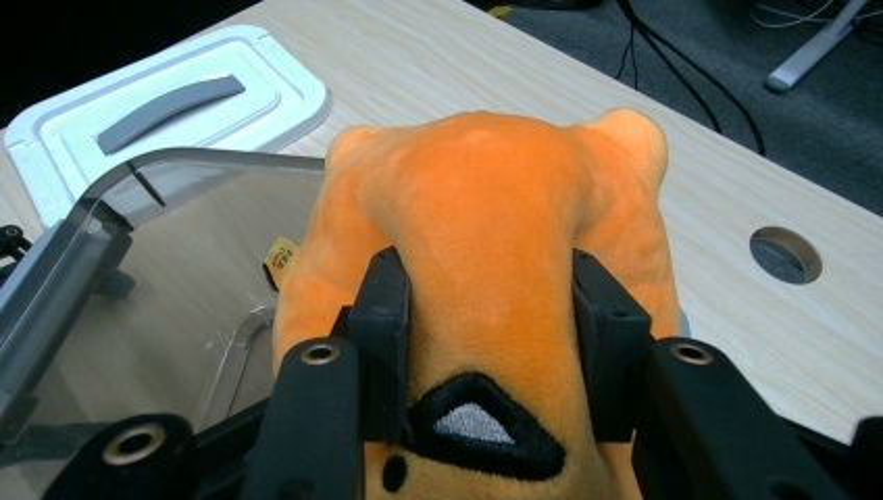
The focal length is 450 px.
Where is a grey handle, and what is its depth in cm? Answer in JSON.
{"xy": [200, 92], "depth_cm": 39.3}
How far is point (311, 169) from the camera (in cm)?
20.9
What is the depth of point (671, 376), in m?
0.064
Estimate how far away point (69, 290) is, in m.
0.191
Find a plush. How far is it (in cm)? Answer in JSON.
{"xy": [482, 190], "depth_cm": 8.5}
